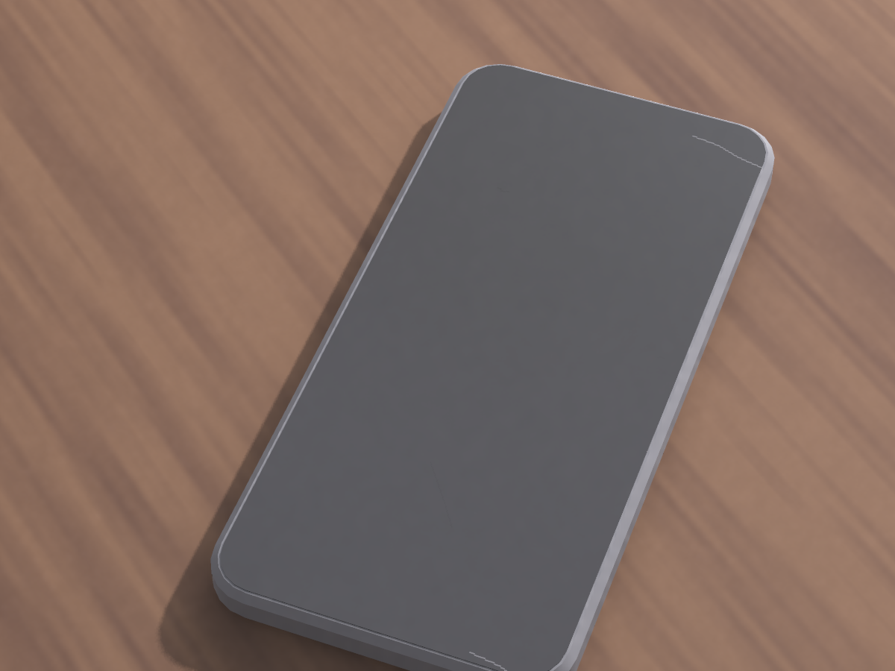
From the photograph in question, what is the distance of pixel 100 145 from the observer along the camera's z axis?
21.59 inches

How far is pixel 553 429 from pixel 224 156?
0.11m

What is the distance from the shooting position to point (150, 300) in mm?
520

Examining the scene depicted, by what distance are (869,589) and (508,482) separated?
7.3cm

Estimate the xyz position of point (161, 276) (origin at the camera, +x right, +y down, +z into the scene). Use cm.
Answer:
(-6.1, -1.3, 52.4)

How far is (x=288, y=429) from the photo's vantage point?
487 millimetres

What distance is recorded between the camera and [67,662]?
46.4 cm

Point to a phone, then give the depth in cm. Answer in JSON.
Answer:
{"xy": [498, 380], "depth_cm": 49.4}

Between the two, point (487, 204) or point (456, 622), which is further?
point (487, 204)

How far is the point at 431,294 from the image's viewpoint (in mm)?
509

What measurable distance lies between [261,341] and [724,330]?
0.10 metres

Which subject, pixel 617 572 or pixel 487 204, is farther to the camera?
pixel 487 204

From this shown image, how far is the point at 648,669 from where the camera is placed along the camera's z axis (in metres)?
0.46

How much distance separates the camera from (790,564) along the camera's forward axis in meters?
0.48

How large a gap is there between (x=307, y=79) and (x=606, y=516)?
14.3 cm

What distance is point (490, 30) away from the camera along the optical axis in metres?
0.57

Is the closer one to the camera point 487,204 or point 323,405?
point 323,405

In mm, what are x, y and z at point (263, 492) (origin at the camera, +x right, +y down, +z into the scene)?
(-36, 31, 478)
